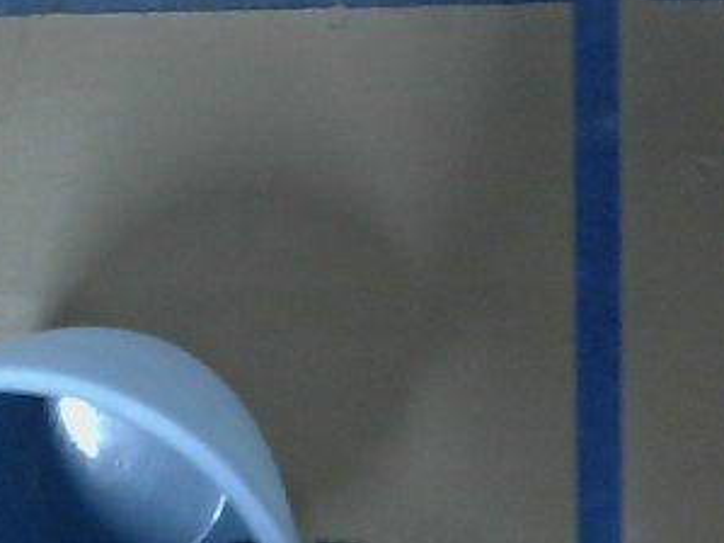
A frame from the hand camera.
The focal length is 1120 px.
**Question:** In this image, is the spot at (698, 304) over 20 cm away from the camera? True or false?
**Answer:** true

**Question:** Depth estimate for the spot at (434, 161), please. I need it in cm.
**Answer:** 24.6 cm

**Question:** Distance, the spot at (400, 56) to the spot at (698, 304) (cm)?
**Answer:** 8.4 cm

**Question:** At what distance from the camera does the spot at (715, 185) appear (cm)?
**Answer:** 25.2 cm

